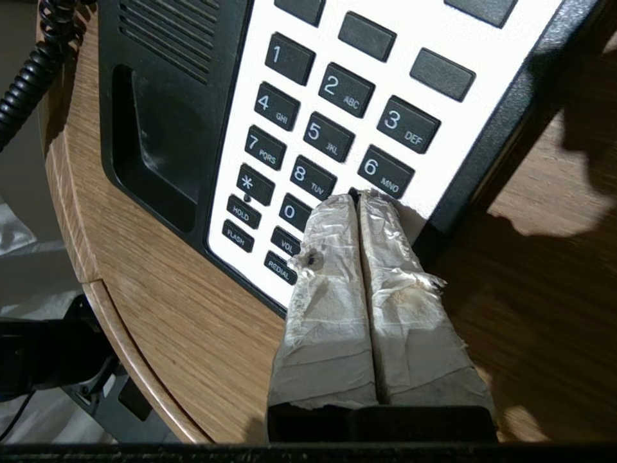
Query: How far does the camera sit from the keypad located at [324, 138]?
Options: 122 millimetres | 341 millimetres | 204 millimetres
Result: 122 millimetres
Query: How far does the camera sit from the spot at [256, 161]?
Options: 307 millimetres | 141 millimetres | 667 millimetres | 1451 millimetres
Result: 141 millimetres
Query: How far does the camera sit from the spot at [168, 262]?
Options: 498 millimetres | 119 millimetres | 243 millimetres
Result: 243 millimetres
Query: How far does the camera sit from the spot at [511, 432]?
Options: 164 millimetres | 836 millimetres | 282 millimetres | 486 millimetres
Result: 164 millimetres
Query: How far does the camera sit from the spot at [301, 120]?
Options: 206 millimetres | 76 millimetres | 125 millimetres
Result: 125 millimetres
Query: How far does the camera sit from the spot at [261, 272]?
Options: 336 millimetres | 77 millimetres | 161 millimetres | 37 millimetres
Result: 161 millimetres
